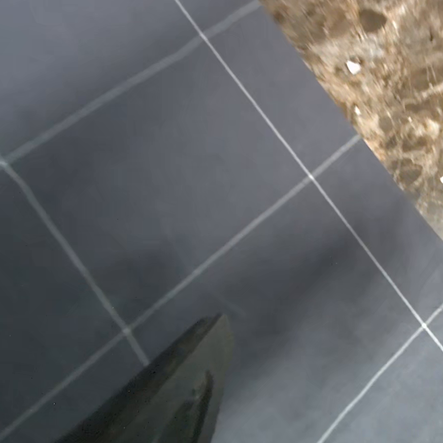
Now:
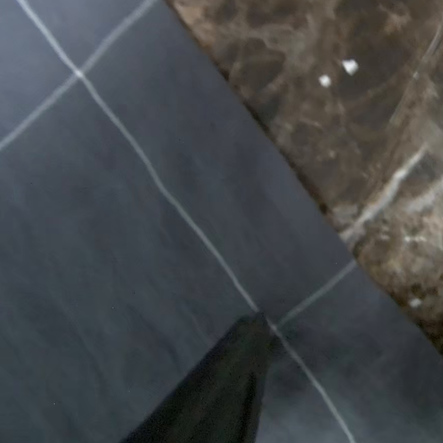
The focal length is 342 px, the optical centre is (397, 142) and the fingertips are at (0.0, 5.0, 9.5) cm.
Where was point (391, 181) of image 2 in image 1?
out of view
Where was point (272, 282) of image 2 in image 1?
[428, 296]
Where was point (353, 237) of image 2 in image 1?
out of view
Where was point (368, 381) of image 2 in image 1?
out of view
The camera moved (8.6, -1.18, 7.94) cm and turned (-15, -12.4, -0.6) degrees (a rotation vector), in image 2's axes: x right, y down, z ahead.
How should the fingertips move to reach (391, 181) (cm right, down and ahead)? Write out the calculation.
Same point in image 1: out of view, so can't triangulate
Estimated depth: about 9.8 cm
Right of the camera = (x - centre x) * depth / focal length = (391 - 397) * 9.8 / 342 = -0.2 cm
Down from the camera = (y - centre y) * depth / focal length = (181 - 142) * 9.8 / 342 = 1.1 cm
Offset = (right, down, depth) - fingertips = (-0.2, 1.1, 9.8) - (0.0, 5.0, 9.5) = (-0.2, -3.9, 0.3) cm
Between the fingers? no
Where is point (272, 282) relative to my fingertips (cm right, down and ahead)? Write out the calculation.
Same point in image 1: (428, 296)
Lens distortion: small
Without the rotation = (428, 296) rotated by (15, 12.4, 0.6) degrees = (499, 202)
Disparity in x = 499 - 272 = 227 px
Pixels from centre = 499 - 397 = 102 px
Depth = (focal length * move right - pixels from centre * move ahead) / disparity = (342 * 8.6 - 102 * 7.94) / 227 = (2941.2 - 809.88) / 227 = 2131.32 / 227 = 9.4 cm
Right of the camera: about -3.4 cm
Down from the camera: about 3.6 cm
Offset = (right, down, depth) - fingertips = (-3.4, 3.6, 9.4) - (0.0, 5.0, 9.5) = (-3.4, -1.4, -0.1) cm
Between the fingers? maybe
